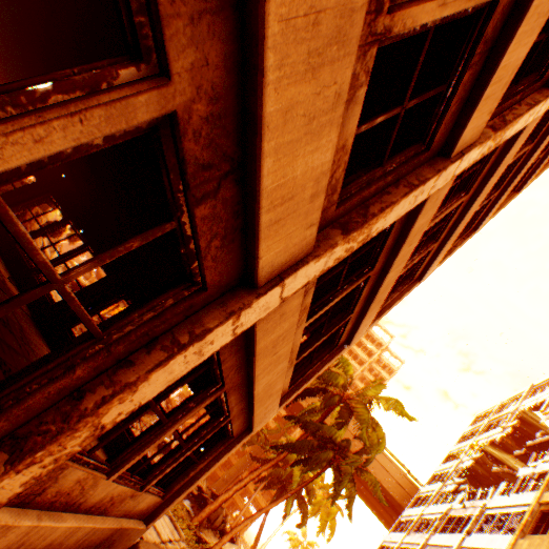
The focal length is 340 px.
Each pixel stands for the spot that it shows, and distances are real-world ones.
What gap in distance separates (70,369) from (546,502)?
2420cm

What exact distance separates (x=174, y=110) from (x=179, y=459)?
4976mm

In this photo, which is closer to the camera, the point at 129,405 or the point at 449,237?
the point at 129,405

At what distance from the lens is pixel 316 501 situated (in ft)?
133

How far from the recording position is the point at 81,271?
1.75 metres

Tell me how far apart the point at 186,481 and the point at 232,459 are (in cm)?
5957

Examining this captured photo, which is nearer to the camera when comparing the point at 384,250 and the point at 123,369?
the point at 123,369

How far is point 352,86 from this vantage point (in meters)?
2.21

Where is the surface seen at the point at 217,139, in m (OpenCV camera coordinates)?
(-0.29, -0.68, 1.72)

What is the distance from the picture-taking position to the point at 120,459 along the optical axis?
3.60 meters

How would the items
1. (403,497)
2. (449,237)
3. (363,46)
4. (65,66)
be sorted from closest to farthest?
(363,46) < (65,66) < (449,237) < (403,497)

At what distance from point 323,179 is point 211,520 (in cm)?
2285

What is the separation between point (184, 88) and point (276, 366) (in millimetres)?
3954

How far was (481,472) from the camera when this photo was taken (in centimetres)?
3066

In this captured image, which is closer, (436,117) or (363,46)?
(363,46)

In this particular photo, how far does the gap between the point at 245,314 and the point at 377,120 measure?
6.39 ft

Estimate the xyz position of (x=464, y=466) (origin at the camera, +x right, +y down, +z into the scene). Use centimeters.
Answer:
(1730, 1759, 3086)

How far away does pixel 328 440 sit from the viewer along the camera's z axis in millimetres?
15719

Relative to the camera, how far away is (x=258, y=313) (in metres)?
2.97

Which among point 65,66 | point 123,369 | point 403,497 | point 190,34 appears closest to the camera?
point 190,34

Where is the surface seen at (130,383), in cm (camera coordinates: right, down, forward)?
(-99, 75, 227)

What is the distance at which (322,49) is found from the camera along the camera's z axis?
1.66 m

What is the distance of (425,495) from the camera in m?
33.1
